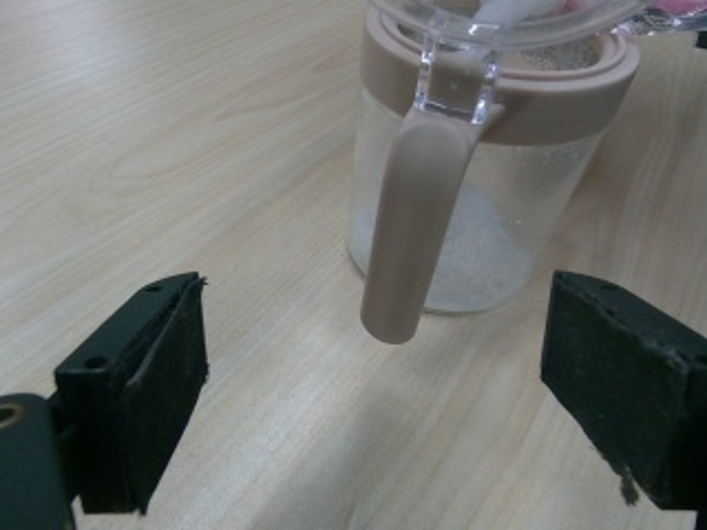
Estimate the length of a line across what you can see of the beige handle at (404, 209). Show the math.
Actual size ≈ 1.7 cm
Edge pixels: (381, 200), (446, 226)
Size in pixels = sqrt((446 - 381)^2 + (226 - 200)^2) = 70 px
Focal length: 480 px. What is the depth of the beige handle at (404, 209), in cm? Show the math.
Depth = focal length * actual size / size in pixels = 480 * 1.7 / 70 = 11.7 cm
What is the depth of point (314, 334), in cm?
17.4
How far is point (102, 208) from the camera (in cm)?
21.3
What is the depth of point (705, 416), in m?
0.064
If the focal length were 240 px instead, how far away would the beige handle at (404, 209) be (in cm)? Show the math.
Depth = focal length * actual size / size in pixels = 240 * 1.7 / 70 = 5.8 cm
